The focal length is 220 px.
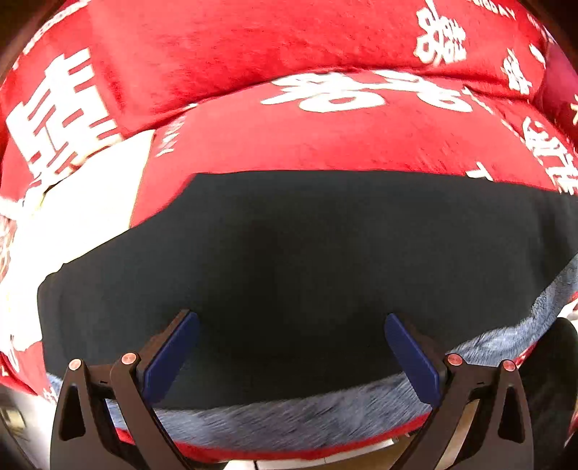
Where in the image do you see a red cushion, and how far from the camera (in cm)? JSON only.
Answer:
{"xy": [324, 137], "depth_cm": 21.8}

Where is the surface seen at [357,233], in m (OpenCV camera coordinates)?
(0.039, -0.007, 0.126)

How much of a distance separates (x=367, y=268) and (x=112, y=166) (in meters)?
0.436

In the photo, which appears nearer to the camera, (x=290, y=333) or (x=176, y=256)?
(x=290, y=333)

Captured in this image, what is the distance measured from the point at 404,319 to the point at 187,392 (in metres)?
0.122

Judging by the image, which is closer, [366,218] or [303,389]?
[303,389]

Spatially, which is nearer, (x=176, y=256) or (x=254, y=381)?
(x=254, y=381)

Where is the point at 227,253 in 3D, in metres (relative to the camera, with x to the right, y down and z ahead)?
(-0.038, 0.005, 0.129)

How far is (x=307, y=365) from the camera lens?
101 millimetres

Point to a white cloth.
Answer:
(83, 203)

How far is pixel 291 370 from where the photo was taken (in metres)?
0.101

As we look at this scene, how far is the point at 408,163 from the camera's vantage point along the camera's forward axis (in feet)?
0.609

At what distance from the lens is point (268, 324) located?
110mm

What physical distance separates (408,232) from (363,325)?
0.207ft

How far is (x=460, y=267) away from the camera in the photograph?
11.2cm

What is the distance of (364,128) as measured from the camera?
0.219 meters

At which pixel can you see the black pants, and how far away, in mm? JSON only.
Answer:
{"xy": [307, 259], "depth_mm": 123}

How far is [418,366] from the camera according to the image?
67mm

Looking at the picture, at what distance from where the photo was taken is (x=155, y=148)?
29.6 centimetres
